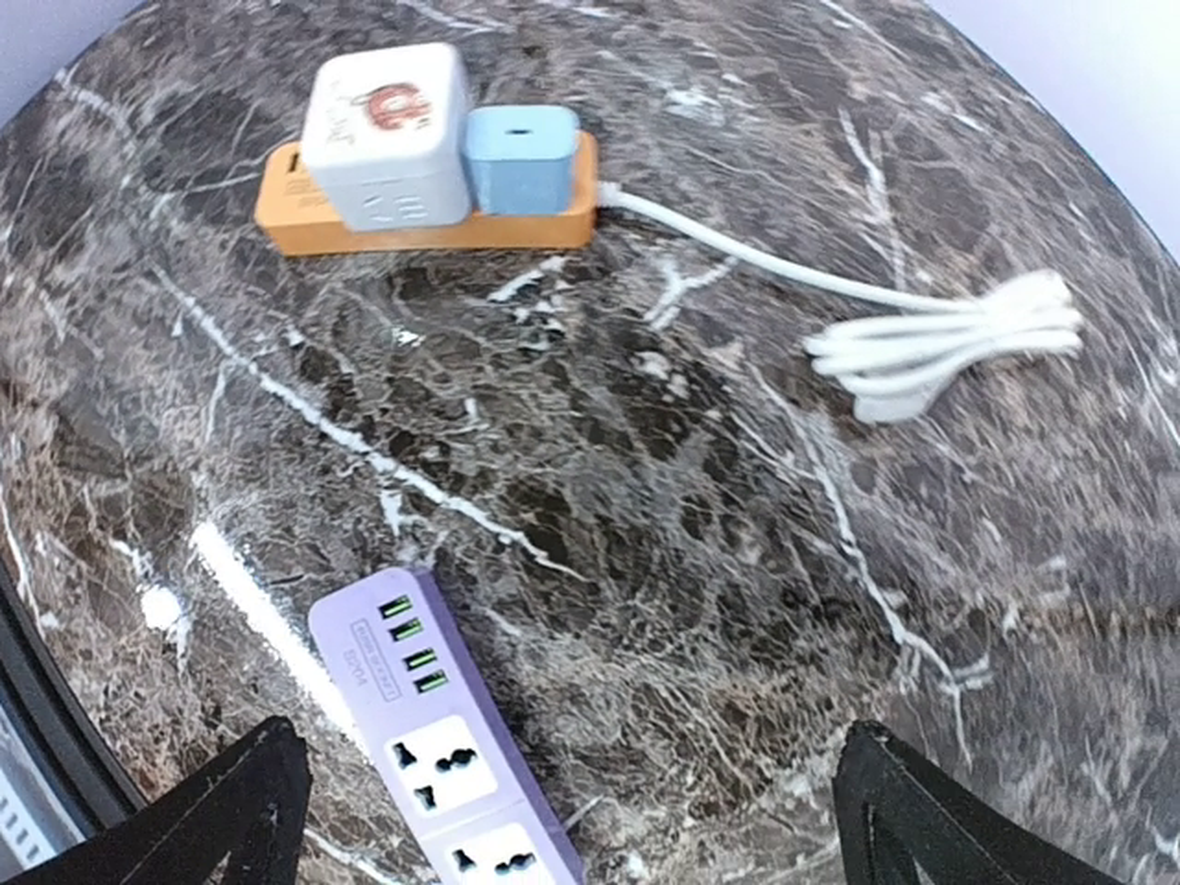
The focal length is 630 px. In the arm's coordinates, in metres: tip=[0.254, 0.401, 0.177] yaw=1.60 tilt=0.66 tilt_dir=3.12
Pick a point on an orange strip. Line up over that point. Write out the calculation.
Orange strip: at (554, 225)
Spot straight below the gripper: (560, 655)
Error right in the picture ≈ -0.003 m
Error up in the picture ≈ 0.183 m
Picture right, in the arm's axes = (cos(yaw), sin(yaw)) = (cos(1.60), sin(1.60)) = (-0.029, 1.000)
Picture up, in the arm's axes = (-sin(yaw), cos(yaw)) = (-1.000, -0.029)
Move = error right × picture right + error up × picture up = -0.003 × (-0.029, 1.000) + 0.183 × (-1.000, -0.029) = (-0.183, -0.008) m
New position = tip + move = (0.254, 0.401) + (-0.183, -0.008) = (0.071, 0.393) m
Length of the move = √((-0.183)² + (-0.008)²) = 0.183 m
Lined up before moving (within 0.02 m)? 0.183 ≥ 0.02, so no
